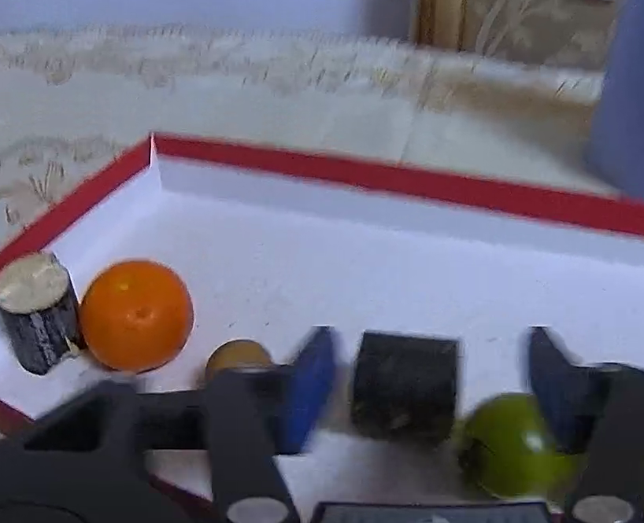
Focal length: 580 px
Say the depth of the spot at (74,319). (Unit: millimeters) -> Around 218 millimeters.
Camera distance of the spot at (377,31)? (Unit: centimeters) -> 88.7 centimeters.
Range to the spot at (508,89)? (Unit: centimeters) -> About 48.7 centimeters from the camera.
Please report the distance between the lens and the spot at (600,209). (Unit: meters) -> It's roughly 0.256 meters from the lens.
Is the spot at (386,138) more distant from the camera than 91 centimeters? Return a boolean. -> false
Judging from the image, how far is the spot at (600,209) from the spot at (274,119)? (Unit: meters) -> Looks like 0.247 meters.
